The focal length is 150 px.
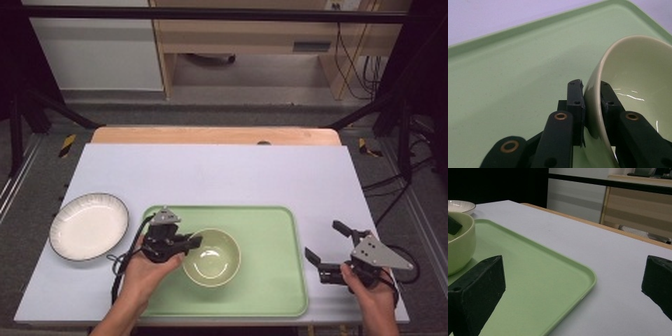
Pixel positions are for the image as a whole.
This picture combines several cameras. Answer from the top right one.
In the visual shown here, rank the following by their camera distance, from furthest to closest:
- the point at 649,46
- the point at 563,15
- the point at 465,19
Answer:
the point at 563,15 → the point at 465,19 → the point at 649,46

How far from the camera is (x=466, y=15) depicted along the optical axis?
7.30 inches

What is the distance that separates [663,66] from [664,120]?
0.161 feet

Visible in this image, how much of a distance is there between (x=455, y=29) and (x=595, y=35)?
0.555 feet

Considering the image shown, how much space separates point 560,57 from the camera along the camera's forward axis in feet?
0.593

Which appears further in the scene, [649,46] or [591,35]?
[591,35]

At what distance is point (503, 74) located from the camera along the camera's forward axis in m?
0.155

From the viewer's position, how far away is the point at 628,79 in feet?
0.451

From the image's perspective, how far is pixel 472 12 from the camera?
0.190 metres

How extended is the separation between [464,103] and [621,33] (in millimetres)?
224

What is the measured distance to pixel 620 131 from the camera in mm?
65

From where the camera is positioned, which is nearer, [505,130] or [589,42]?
[505,130]

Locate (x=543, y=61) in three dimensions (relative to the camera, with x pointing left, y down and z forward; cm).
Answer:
(1.8, -2.5, 17.2)

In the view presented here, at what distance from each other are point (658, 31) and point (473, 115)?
0.295 metres

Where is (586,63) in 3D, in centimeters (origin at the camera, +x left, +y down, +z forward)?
(-3.2, -2.5, 18.4)

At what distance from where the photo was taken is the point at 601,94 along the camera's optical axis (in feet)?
0.272

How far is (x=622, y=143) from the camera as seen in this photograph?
6.4 cm
